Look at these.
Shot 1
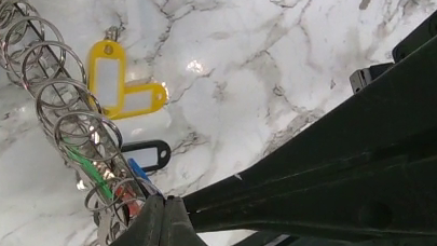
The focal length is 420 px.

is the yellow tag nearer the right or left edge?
Left
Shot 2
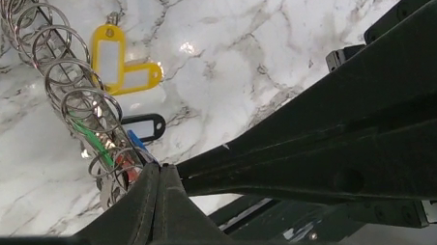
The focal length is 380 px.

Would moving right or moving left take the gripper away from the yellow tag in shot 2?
Right
